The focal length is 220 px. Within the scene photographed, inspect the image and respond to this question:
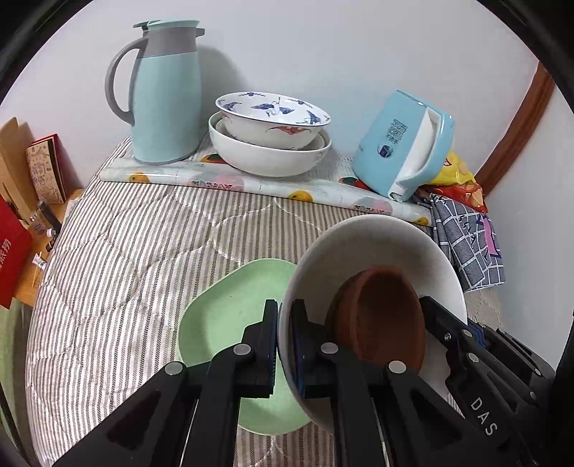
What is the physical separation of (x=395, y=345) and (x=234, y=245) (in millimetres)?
204

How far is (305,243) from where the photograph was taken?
11.22 inches

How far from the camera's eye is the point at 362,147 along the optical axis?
36.7 centimetres

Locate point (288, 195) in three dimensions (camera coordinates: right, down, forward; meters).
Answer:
(0.006, -0.078, 0.311)

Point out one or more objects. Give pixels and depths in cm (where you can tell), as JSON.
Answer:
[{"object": "blue-patterned bowl", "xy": [273, 118]}, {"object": "larger white bowl", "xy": [269, 157], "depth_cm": 26.0}, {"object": "light-blue jug", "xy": [165, 93], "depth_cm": 21.6}, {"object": "green plate", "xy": [230, 316], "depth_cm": 19.5}, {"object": "brown dish", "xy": [380, 316], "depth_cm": 12.4}, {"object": "blue appliance", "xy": [405, 143], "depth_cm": 29.4}]

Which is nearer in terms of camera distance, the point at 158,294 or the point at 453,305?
the point at 453,305

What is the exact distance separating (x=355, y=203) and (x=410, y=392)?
1.008 ft

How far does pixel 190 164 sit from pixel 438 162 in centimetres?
37.9

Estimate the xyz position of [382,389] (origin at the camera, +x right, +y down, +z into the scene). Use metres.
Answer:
(0.035, 0.050, 0.062)

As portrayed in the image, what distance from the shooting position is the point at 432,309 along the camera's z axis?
116 mm

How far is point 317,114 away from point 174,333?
0.381 m

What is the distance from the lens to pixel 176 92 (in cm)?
22.6

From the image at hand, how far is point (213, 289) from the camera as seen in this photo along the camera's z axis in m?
0.182

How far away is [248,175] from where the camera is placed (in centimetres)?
30.4

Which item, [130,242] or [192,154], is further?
[192,154]

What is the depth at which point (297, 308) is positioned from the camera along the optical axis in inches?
3.74

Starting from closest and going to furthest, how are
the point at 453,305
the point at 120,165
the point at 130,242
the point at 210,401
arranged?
the point at 210,401 < the point at 453,305 < the point at 130,242 < the point at 120,165

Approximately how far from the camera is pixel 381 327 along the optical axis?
0.122 m
